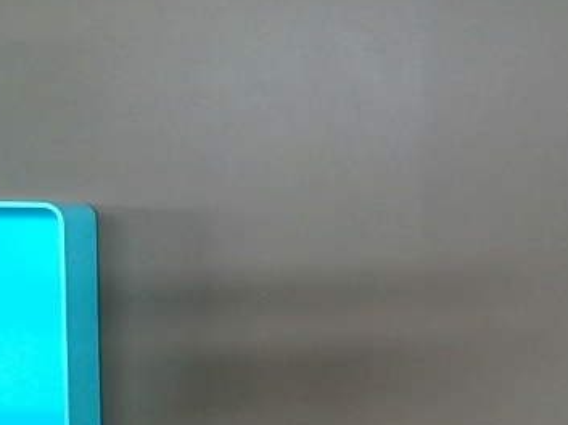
Compute the depth of the spot at pixel 415,308 in camera coordinates. Roughly 57.6 cm.
Estimate the distance from the camera to the spot at pixel 171,42. Roughly 56.1 cm.
Depth of the spot at pixel 158,325 from the viewer? Roughly 58.4 cm.
What is the Euclidean distance between the spot at pixel 42,327 and the spot at pixel 330,377? Roughly 27.1 cm.
Could you tell me how far apart the spot at pixel 158,325 and the spot at pixel 274,53 really are? Roughly 27.0 cm.
The spot at pixel 76,193 — depth? Roughly 57.5 cm.
